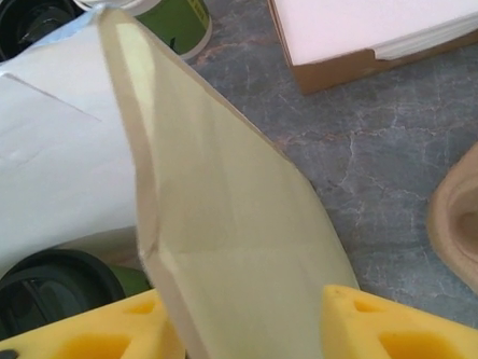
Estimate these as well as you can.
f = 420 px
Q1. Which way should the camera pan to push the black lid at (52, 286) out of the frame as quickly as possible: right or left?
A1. right

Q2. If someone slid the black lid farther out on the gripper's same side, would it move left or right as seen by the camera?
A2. left

